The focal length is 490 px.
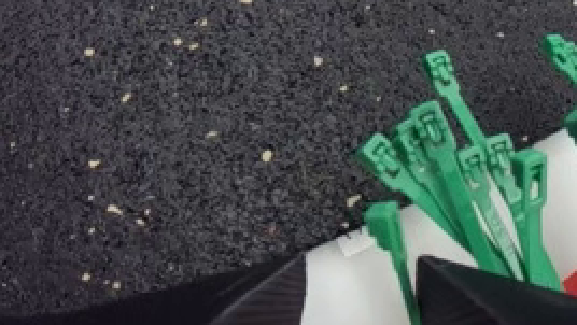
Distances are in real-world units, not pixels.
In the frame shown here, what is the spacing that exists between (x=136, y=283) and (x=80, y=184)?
0.147 feet

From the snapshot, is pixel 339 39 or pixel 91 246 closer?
pixel 91 246

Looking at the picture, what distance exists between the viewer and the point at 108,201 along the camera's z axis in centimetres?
18.3

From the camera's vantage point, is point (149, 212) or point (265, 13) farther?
point (265, 13)

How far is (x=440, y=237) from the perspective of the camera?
0.197m

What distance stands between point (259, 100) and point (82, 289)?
0.104 m

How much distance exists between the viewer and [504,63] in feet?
0.693

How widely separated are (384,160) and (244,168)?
0.252 ft

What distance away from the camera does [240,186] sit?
188mm

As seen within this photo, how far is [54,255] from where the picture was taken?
6.93 inches

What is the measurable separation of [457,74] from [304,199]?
8.9cm

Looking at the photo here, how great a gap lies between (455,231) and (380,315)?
0.078 m

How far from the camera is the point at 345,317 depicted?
0.188 meters

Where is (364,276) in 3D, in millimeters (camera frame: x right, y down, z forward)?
(30, 46, 193)

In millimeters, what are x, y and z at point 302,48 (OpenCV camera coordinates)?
(5, -48, 205)

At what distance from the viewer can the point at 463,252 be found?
0.641ft

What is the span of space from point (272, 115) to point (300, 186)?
0.031 metres

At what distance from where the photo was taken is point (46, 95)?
192mm

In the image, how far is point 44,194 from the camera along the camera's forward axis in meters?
0.181

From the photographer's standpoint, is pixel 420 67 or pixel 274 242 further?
pixel 420 67

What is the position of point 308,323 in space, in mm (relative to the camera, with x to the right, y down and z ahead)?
(7, 64, 187)
